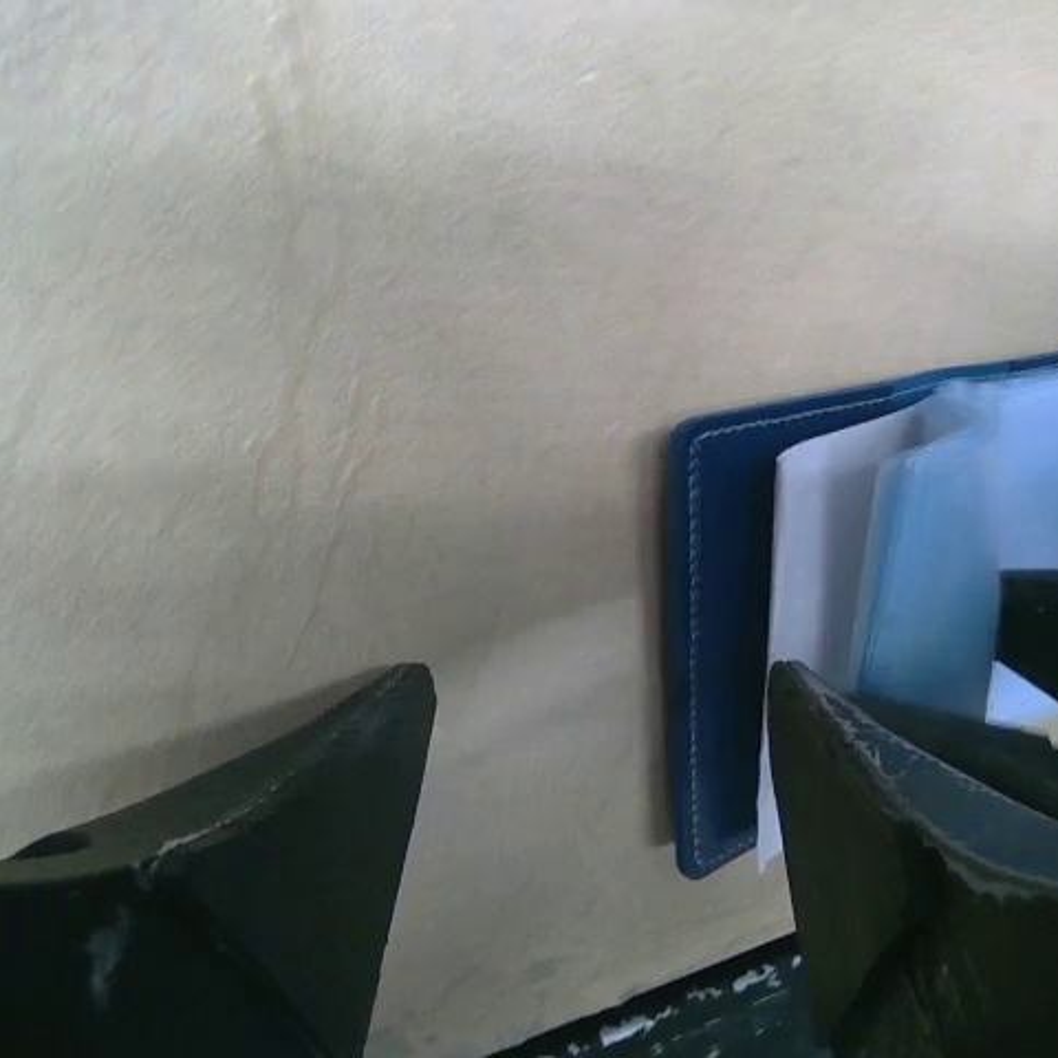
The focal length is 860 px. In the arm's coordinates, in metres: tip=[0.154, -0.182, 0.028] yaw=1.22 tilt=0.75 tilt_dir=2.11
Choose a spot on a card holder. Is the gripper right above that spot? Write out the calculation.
Card holder: pixel (724, 452)
Where the gripper would land: (546, 642)
Gap right in the image ≈ 0.034 m
Gap up in the image ≈ 0.035 m
Image right, in the arm's axes = (cos(yaw), sin(yaw)) = (cos(1.22), sin(1.22)) = (0.344, 0.939)
Image up, in the arm's axes = (-sin(yaw), cos(yaw)) = (-0.939, 0.344)
Move = gap right × image right + gap up × image up = 0.034 × (0.344, 0.939) + 0.035 × (-0.939, 0.344) = (-0.021, 0.044) m
Target = tip + move = (0.154, -0.182) + (-0.021, 0.044) = (0.133, -0.138) m
Length of the move = √((-0.021)² + 0.044²) = 0.049 m
Lined up (within 0.02 m)? 0.049 ≥ 0.02, so no
